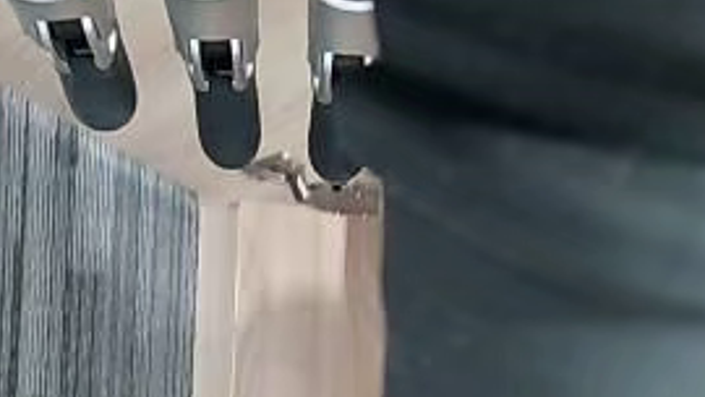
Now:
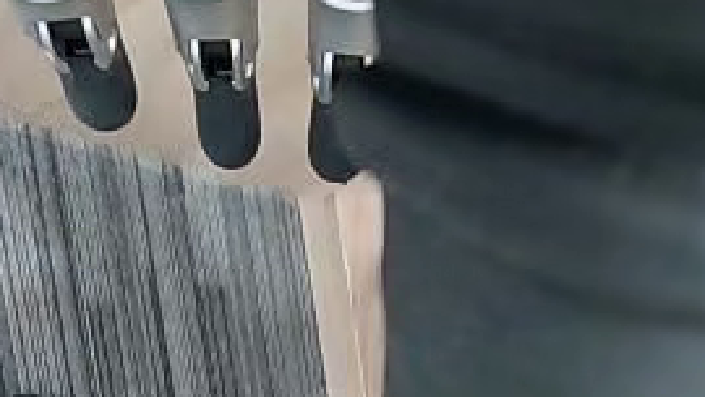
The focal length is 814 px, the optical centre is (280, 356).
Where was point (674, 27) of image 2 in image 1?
on the gripper
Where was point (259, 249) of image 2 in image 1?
[148, 245]
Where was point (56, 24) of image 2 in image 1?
on the gripper
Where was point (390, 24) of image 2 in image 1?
on the gripper
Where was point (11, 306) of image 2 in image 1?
out of view
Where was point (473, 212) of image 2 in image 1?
on the gripper
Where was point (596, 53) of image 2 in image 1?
on the gripper
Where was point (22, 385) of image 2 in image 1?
out of view
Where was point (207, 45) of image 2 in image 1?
on the gripper
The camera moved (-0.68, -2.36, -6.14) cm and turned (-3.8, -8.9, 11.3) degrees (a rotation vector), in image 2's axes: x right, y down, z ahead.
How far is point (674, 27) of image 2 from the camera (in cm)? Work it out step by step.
Same point in image 1: it moves with the camera, so can't triangulate
Depth by eye ≈ 5.1 cm
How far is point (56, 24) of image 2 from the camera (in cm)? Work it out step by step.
Same point in image 1: it moves with the camera, so can't triangulate
Depth by eye ≈ 14.6 cm
